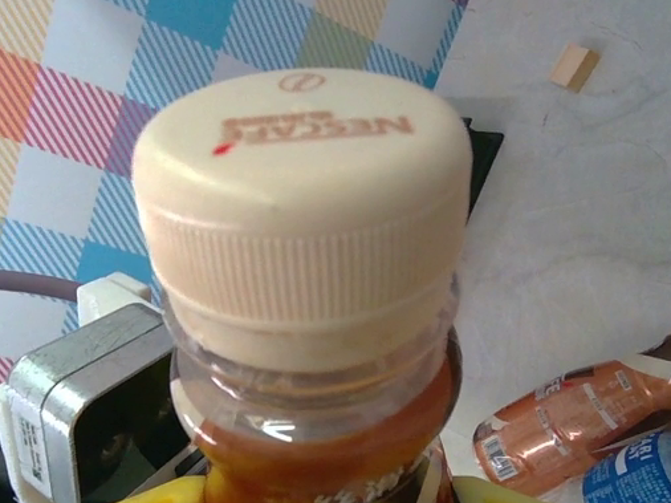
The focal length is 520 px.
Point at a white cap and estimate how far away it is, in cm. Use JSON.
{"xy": [301, 195], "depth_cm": 5.1}
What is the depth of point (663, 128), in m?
0.345
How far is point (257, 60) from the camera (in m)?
0.619
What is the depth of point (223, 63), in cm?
60.9
